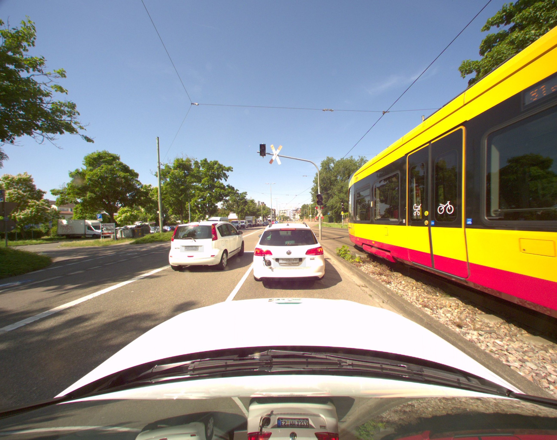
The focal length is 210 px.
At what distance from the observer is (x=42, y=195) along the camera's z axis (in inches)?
1186

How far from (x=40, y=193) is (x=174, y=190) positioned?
2371 centimetres

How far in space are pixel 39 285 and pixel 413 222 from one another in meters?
9.57

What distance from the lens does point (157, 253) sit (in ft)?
35.9

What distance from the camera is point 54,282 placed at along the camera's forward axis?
19.4 feet

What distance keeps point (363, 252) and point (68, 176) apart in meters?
27.1

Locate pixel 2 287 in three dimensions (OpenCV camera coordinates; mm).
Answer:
(-7994, 1924, 5941)

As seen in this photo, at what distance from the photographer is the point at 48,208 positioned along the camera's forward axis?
2873cm

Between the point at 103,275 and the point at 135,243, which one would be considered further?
the point at 135,243

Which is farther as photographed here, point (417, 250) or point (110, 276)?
point (110, 276)

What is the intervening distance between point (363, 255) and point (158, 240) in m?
19.4

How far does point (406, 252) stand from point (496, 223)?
2216 mm

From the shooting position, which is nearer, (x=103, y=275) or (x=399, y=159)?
(x=399, y=159)

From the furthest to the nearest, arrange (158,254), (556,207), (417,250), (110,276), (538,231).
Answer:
(158,254)
(110,276)
(417,250)
(538,231)
(556,207)

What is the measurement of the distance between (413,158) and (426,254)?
2040 mm

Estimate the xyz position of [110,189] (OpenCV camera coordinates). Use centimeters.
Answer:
(-1699, -289, 2061)

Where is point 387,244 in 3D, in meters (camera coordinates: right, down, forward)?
(2.84, 0.69, 5.61)

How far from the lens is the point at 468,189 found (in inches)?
230

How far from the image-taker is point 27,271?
26.3 ft

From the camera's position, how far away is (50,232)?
128ft

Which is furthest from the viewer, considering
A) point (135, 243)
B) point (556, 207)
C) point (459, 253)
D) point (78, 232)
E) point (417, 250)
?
point (78, 232)

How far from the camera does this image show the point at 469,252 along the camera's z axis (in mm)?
3121

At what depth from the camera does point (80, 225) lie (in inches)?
1338
